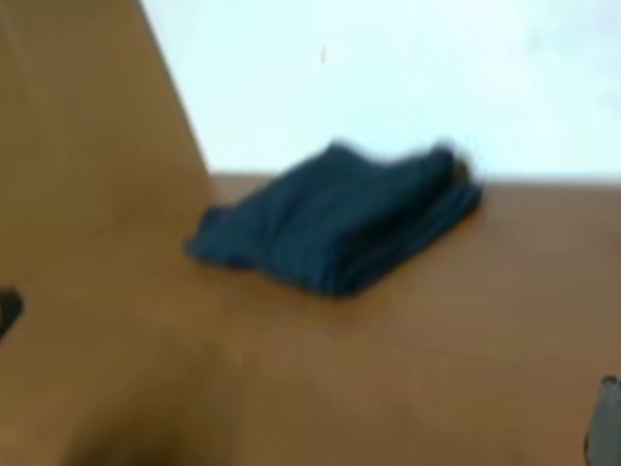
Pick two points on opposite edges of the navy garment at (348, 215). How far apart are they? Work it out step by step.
Physical size: about 25.2 cm
Edges: (248, 268), (457, 160)
Size in the image = sqrt((457 - 248)^2 + (268 - 160)^2) = 235 px
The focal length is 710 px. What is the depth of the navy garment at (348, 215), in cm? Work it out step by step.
Distance from the camera = focal length * physical size / size in the image = 710 * 25.2 / 235 = 76.1 cm
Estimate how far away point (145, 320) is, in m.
0.77
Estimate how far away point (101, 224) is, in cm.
109.7
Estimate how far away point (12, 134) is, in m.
1.02
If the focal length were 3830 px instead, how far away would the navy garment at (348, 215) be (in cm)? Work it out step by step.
Distance from the camera = focal length * physical size / size in the image = 3830 * 25.2 / 235 = 410.7 cm
